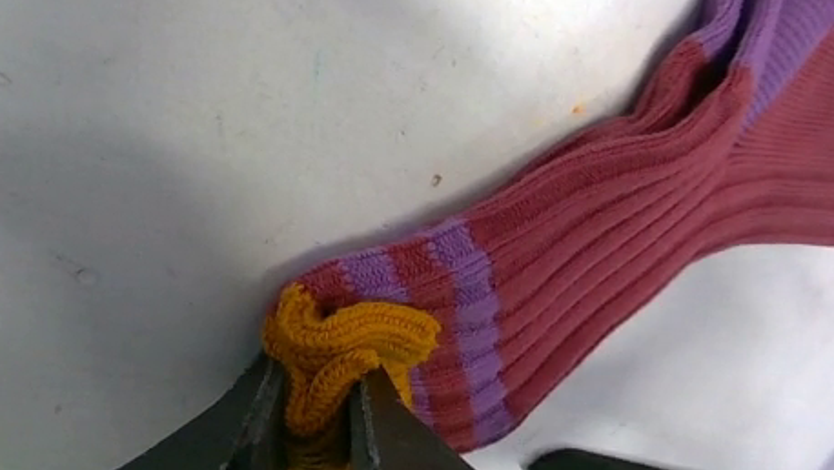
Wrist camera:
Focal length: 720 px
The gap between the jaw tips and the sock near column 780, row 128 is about sixteen centimetres.
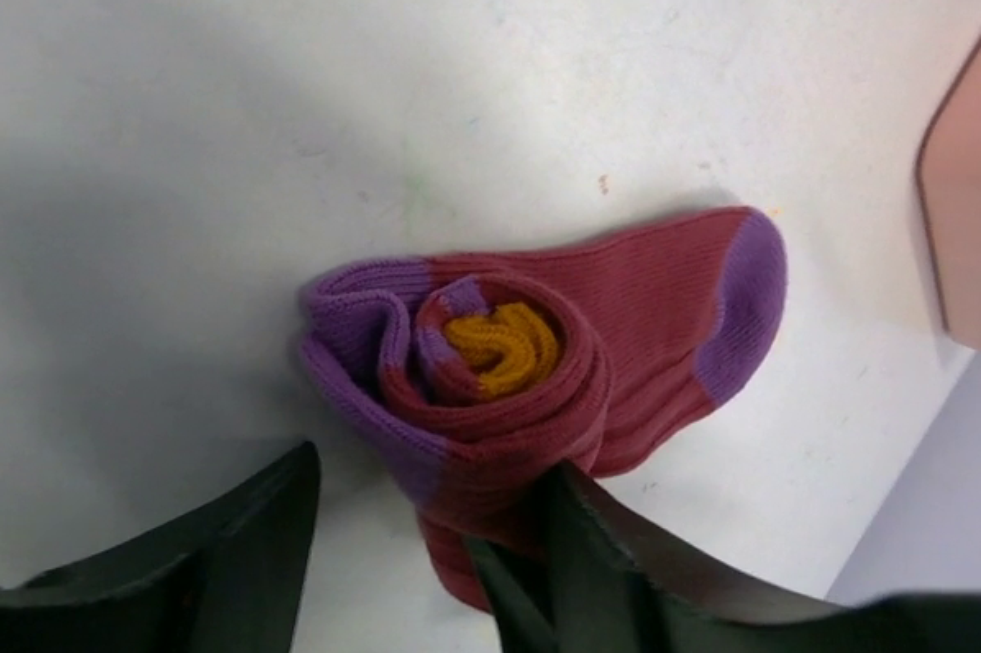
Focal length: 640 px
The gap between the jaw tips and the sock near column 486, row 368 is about three centimetres.
